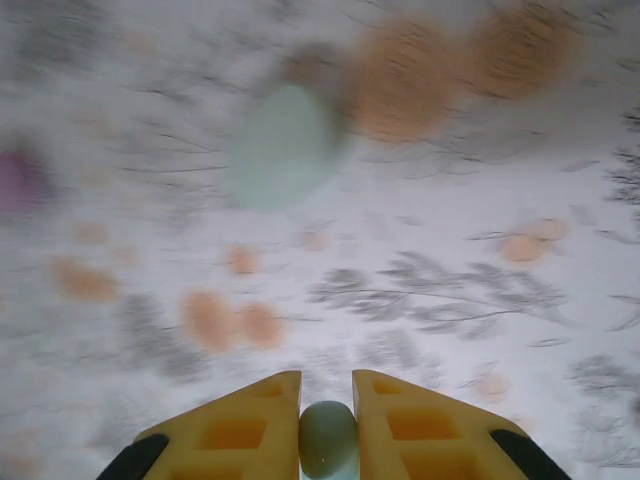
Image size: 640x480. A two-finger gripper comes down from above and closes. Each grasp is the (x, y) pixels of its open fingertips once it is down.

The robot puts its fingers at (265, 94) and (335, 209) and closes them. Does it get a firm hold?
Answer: Yes

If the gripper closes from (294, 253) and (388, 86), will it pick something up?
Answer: No

